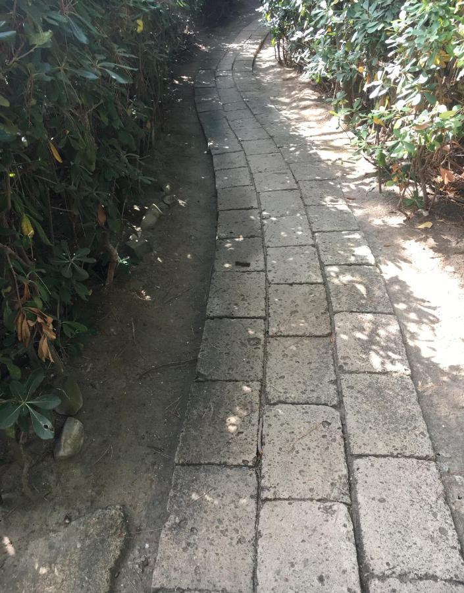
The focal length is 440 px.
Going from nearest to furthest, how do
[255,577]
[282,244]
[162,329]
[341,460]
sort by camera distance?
[255,577], [341,460], [162,329], [282,244]

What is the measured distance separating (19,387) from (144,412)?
2.45 feet

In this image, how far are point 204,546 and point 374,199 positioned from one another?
303cm

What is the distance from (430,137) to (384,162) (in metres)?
0.50

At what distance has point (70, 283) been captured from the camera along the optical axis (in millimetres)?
2162

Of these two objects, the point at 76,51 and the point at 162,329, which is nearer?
the point at 76,51

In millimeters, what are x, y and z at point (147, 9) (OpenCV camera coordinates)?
(-621, -2113, 3221)

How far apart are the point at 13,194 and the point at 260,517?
1.61 meters

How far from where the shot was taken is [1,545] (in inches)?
69.1

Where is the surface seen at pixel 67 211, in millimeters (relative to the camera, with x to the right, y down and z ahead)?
(-914, -470, 2428)

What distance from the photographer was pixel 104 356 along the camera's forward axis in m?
2.52

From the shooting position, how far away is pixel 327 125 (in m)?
5.35

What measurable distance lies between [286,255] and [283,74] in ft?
18.4

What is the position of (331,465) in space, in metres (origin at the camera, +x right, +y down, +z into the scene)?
(0.43, 0.73, 1.88)

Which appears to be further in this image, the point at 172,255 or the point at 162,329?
the point at 172,255

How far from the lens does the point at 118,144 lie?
2.94 m

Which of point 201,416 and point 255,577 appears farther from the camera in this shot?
point 201,416

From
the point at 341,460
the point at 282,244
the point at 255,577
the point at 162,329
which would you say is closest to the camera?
the point at 255,577

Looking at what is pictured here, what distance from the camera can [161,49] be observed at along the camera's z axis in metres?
5.61

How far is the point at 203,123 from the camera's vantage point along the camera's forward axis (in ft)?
19.0

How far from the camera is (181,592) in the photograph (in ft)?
5.09

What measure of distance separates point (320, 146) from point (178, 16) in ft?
16.6

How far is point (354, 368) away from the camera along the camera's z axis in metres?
2.28
